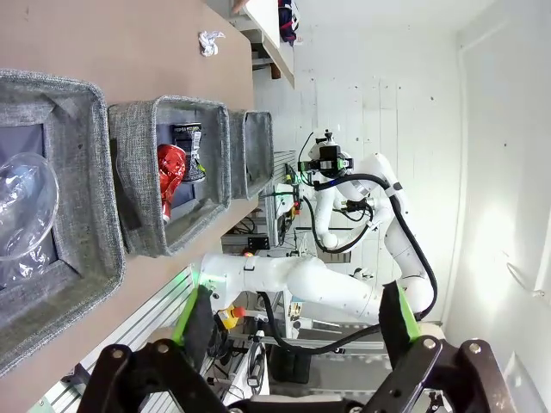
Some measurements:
The picture puts the point at [474, 367] at a depth of 0.08 meters.
From the viewpoint of this photo, the point at [149, 273] is 0.49 meters away.
The nearer to the camera, of the point at [66, 251] and the point at [141, 186], is the point at [66, 251].
The straight-line distance between the point at [141, 186] and the point at [474, 367] is 0.38 meters.
In this image, the depth of the point at [69, 85] is roughly 0.23 meters.
The depth at the point at [42, 151] is 0.27 meters.
The range from the camera to the point at [404, 98] is 2.96 meters.
